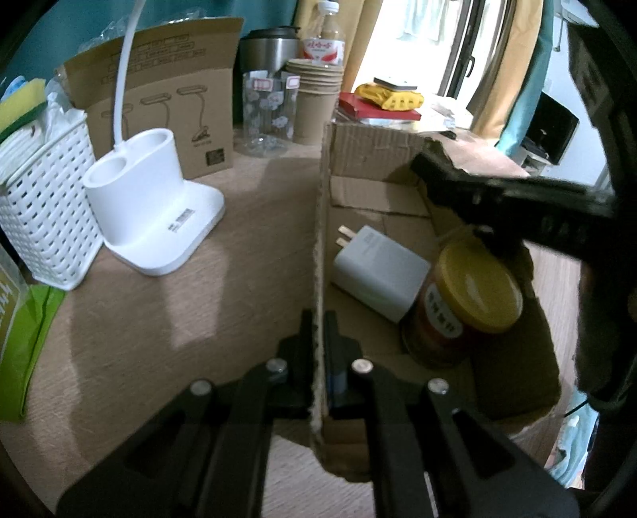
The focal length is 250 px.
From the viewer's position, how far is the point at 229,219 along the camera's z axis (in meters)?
0.202

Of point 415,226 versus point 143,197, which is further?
point 415,226

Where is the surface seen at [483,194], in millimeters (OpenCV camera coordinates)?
(91, -34, 107)

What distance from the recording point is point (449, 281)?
10.3 cm

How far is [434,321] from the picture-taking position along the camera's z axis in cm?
11.2

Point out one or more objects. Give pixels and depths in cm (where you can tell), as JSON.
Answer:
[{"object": "white basket", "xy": [44, 207]}, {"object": "yellow lid", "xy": [470, 287], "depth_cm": 10.1}, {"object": "open cardboard box", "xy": [370, 159], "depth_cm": 24.2}, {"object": "white charger", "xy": [378, 271], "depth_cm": 14.8}, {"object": "lamp carton", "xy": [167, 96], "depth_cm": 15.5}]

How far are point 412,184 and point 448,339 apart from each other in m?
0.200

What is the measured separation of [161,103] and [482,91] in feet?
4.129

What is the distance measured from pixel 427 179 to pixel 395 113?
1.120ft

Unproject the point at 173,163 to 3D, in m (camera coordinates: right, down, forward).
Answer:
(-0.121, -0.080, 0.171)

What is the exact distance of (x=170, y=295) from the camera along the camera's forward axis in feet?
0.488

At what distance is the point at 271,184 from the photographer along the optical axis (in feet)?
0.796

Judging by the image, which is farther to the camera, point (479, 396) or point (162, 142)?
point (162, 142)

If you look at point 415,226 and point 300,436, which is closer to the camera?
point 300,436

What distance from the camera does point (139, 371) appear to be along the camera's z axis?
0.362 feet

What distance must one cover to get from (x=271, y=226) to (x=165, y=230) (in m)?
0.090

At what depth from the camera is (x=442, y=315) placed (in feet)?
0.348

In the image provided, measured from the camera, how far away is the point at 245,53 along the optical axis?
0.757 ft
